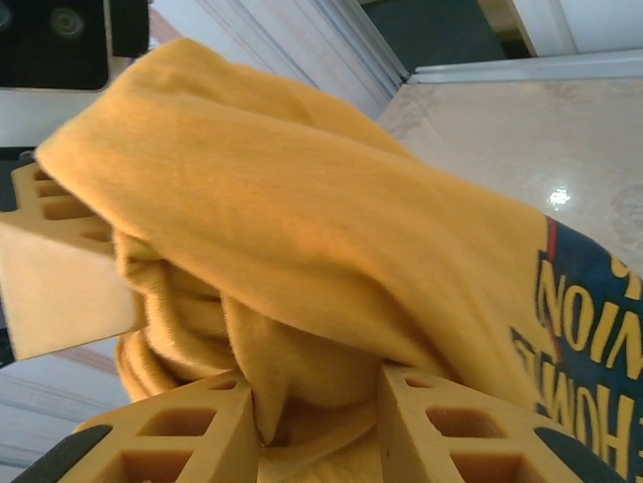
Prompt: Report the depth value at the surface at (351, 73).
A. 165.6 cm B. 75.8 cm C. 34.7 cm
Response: B. 75.8 cm

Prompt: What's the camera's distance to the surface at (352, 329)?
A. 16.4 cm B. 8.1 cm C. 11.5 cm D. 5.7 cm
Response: B. 8.1 cm

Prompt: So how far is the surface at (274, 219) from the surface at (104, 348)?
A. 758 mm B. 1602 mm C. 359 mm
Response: A. 758 mm

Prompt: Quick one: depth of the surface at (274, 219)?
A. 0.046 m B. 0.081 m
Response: B. 0.081 m

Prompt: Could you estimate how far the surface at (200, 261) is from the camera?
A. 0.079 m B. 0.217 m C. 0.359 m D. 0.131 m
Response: A. 0.079 m

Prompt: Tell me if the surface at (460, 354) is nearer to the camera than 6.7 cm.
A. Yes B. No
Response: B. No

